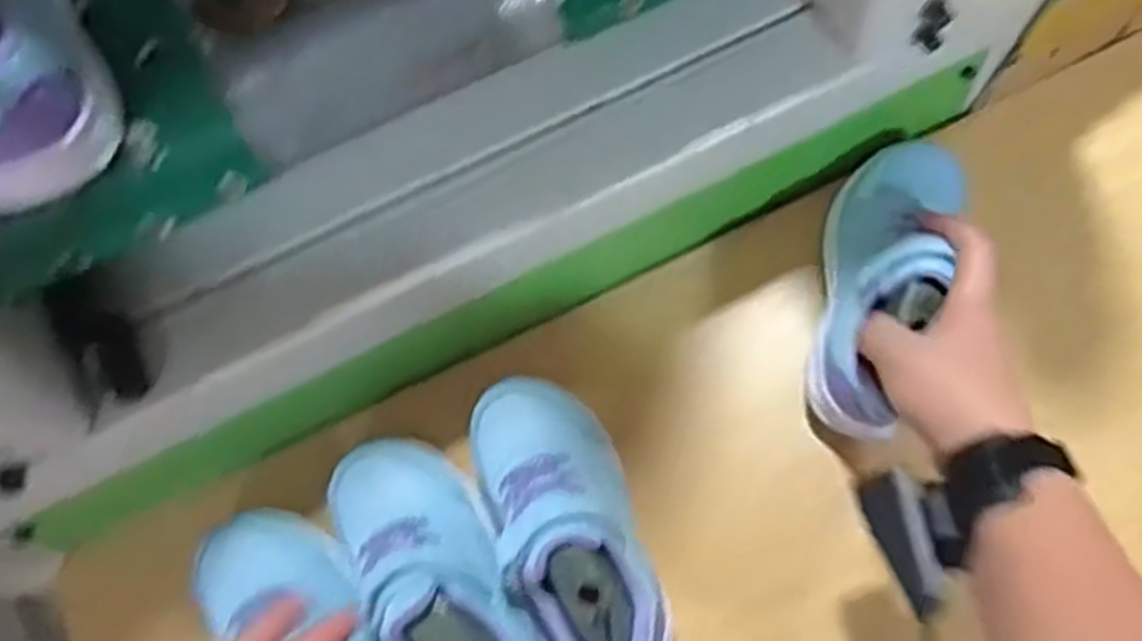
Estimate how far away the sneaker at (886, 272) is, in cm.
57.9
